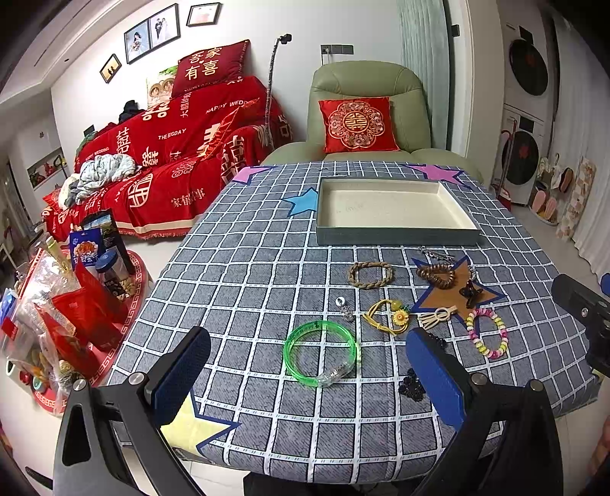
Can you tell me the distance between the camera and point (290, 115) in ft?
5.453

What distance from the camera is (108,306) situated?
1.608ft

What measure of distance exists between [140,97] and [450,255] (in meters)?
2.666

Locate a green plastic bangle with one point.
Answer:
[322, 352]

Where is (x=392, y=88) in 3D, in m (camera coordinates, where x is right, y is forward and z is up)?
(0.532, 1.114, 1.084)

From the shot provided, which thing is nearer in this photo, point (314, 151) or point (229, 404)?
point (229, 404)

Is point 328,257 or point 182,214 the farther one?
point 182,214

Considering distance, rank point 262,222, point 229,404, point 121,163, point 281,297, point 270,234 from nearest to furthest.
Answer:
1. point 229,404
2. point 281,297
3. point 270,234
4. point 262,222
5. point 121,163

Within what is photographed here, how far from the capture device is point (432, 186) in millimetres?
487

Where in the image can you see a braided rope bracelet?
(371, 275)

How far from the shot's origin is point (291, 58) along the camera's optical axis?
135.4 cm

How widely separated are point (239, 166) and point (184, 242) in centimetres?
80.2

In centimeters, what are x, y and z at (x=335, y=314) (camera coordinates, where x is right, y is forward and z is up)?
(3.4, 27.8, -6.5)

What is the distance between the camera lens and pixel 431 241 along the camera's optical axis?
35.1cm

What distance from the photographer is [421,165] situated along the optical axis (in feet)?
2.138

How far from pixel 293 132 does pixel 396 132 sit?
0.926 metres

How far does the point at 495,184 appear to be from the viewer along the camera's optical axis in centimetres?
127.9

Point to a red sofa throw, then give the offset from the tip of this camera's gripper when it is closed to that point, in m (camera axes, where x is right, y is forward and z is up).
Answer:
[171, 145], offset (-1.107, 1.382, 0.978)

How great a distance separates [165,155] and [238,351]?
1.959 m

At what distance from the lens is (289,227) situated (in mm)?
431
